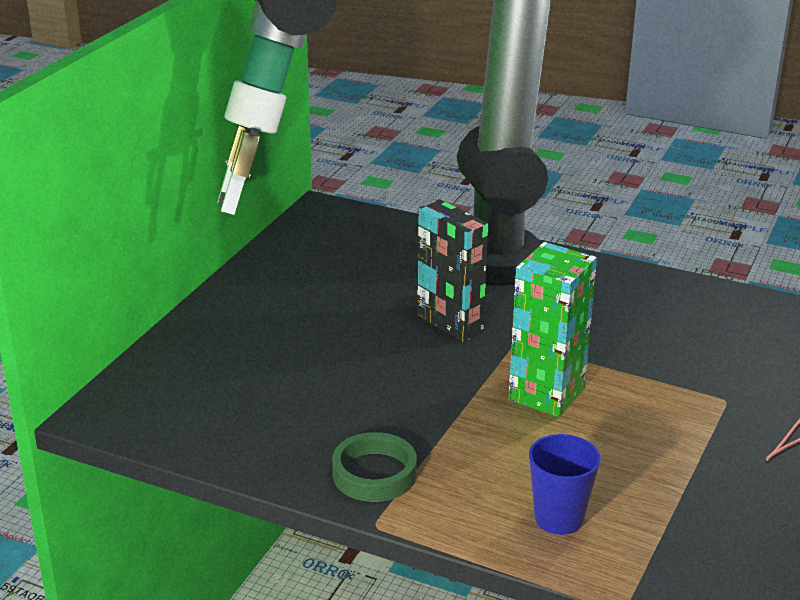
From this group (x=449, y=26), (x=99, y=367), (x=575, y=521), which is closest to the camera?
(x=575, y=521)

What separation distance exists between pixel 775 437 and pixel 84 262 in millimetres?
842

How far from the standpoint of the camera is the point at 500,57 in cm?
170.3

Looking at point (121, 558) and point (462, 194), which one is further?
point (462, 194)

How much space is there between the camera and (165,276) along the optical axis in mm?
1747

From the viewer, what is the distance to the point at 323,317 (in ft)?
5.794

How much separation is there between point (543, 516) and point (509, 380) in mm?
281

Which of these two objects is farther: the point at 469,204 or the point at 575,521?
the point at 469,204

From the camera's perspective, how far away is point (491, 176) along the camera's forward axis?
1.753 m

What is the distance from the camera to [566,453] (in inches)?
55.58

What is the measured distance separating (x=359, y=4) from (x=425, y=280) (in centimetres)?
245.4

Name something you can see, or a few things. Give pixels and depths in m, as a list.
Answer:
- cup (562, 493): 1.357 m

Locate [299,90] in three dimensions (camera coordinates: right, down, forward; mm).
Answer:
(-151, -316, 1985)

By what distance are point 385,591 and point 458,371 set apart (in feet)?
2.150

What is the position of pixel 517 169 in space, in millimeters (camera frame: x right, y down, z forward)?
(157, -174, 1761)

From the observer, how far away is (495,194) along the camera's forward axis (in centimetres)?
177.0

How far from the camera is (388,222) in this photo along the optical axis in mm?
1998

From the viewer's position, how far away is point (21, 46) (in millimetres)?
4317
